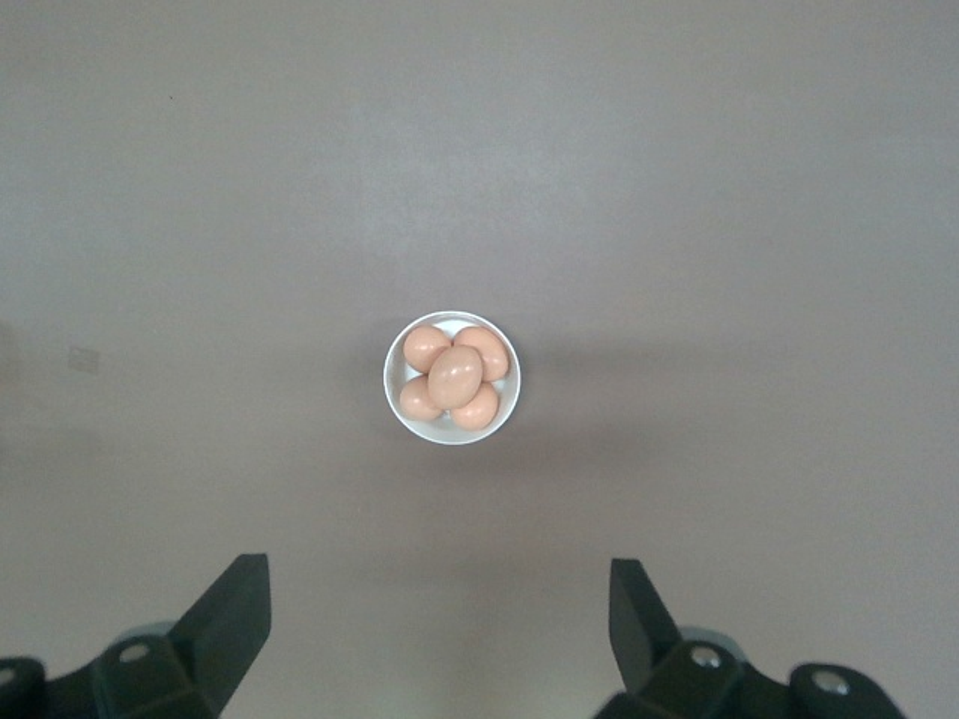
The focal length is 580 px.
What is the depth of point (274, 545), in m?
0.592
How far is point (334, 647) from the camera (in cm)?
61.3
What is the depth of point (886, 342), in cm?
53.9
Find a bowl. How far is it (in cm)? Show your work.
Location: (441, 430)
Edge pixels: (384, 377), (520, 377)
Size in the image = 520 − 384 = 136 px
Real size ≈ 12.1 cm
Depth = focal length × real size / size in the image = 580 × 12.1 / 136 = 51.6 cm
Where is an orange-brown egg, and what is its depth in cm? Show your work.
Location: (474, 415)
Edge pixels: (460, 426), (496, 394)
Size in the image = √((496 − 460)² + (426 − 394)²) = 48 px
Real size ≈ 4.2 cm
Depth = focal length × real size / size in the image = 580 × 4.2 / 48 = 50.8 cm
